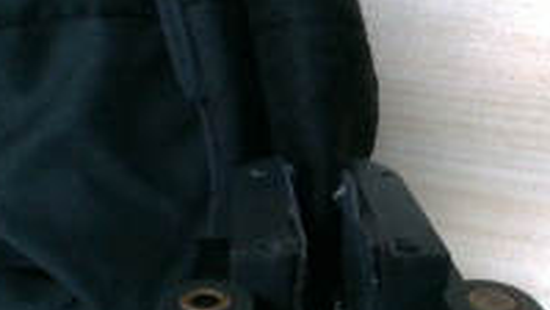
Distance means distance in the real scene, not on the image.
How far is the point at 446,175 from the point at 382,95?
2.7cm

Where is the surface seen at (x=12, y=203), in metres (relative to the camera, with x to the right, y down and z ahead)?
(-0.070, 0.013, 0.159)

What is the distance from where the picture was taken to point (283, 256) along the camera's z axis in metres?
0.078

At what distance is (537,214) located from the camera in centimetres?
15.4

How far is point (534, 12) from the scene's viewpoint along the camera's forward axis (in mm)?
149

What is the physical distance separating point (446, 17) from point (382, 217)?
0.276 feet

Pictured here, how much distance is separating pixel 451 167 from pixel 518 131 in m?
0.018

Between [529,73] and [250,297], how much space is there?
10.7cm

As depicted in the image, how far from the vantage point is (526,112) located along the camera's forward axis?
0.152 meters

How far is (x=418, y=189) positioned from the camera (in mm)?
161

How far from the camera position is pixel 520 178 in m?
0.154

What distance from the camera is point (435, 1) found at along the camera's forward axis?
0.501 ft

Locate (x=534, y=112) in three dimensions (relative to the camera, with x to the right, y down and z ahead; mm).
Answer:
(65, -11, 151)

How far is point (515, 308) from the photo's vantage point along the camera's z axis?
7.2cm

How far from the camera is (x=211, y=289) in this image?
0.076 m

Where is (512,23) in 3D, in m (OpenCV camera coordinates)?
(0.058, -0.032, 0.150)
